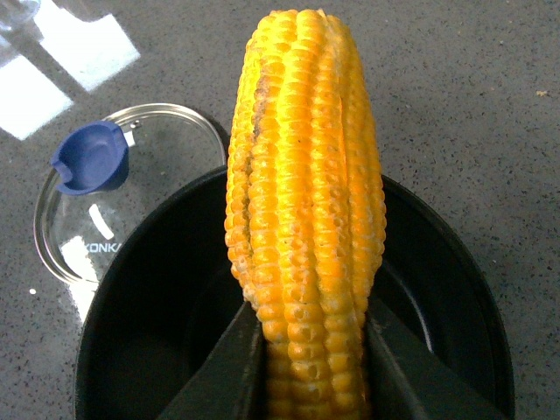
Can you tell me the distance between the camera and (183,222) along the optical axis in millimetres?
177

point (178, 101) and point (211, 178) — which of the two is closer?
point (211, 178)

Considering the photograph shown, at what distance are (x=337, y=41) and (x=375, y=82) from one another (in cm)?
20.2

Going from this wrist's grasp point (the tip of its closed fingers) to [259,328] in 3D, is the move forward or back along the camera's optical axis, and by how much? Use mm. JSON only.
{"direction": "back", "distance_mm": 22}

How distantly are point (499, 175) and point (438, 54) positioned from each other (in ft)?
0.40

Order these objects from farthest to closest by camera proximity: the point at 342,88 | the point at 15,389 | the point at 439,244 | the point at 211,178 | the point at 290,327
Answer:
1. the point at 15,389
2. the point at 211,178
3. the point at 439,244
4. the point at 342,88
5. the point at 290,327

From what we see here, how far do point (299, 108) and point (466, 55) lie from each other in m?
0.26

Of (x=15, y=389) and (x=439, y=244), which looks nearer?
(x=439, y=244)

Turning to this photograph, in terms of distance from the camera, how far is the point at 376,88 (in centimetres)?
28.3

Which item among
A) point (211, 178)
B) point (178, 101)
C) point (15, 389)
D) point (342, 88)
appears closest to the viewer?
point (342, 88)

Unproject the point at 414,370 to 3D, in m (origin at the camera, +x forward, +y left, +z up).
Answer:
(0.066, -0.025, -0.030)

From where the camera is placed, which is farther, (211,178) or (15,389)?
(15,389)

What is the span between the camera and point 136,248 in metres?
0.16

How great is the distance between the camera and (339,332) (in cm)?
7.7

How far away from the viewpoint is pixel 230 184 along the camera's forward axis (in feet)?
0.31

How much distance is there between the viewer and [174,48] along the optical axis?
0.36 metres

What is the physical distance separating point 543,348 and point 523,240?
0.204ft

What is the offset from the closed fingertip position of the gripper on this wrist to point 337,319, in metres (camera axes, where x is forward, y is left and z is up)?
(-0.023, -0.005, -0.001)

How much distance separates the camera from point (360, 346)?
0.08 meters

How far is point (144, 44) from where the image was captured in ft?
1.21

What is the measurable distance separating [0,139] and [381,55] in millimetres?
377

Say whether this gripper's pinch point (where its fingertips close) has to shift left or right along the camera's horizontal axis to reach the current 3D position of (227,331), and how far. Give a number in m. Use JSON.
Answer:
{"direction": "left", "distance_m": 0.019}

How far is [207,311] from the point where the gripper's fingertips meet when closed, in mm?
135

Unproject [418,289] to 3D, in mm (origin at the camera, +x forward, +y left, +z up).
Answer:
(177, -71, -38)

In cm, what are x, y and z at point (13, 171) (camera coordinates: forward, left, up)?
(32.4, 25.1, 4.0)

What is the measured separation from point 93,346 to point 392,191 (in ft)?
0.46

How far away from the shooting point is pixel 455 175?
237 mm
